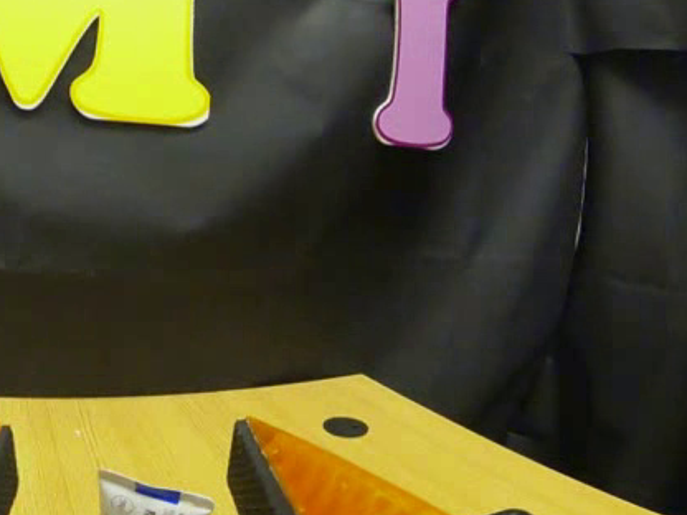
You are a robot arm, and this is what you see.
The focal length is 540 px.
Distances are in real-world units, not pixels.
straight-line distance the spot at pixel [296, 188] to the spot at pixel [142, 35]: 25.5 cm
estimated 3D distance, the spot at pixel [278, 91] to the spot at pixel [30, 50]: 27.4 cm
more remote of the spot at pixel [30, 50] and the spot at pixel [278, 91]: The spot at pixel [278, 91]
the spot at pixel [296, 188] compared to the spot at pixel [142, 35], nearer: The spot at pixel [142, 35]
